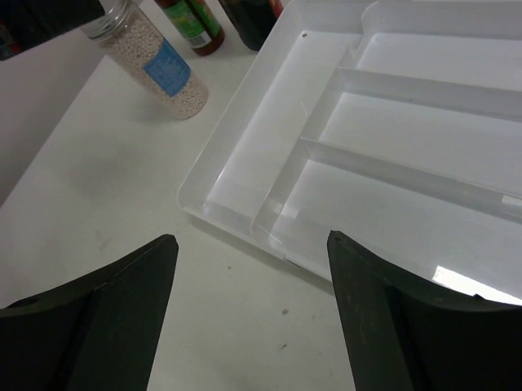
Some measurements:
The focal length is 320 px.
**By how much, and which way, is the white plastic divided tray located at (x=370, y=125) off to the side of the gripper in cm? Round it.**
11 centimetres right

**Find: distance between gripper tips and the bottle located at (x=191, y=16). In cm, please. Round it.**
37 centimetres

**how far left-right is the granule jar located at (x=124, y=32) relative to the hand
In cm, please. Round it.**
13 centimetres left

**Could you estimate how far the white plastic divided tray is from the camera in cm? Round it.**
30 centimetres

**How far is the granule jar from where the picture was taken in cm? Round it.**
31 centimetres

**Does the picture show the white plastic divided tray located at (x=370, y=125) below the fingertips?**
no

